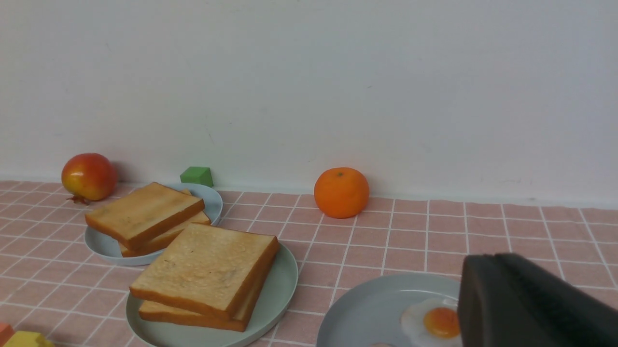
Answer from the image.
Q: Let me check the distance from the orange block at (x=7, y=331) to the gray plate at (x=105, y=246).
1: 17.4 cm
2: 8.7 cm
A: 1
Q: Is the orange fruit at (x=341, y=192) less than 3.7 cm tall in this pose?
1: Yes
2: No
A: 2
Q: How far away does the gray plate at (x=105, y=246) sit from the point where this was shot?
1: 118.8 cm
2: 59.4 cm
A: 2
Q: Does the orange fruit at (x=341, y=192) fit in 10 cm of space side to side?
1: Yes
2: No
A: 1
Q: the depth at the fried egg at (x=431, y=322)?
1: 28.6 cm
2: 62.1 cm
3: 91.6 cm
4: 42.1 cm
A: 4
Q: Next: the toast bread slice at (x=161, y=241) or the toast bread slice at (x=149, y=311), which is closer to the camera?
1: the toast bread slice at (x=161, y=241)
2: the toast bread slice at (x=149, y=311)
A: 2
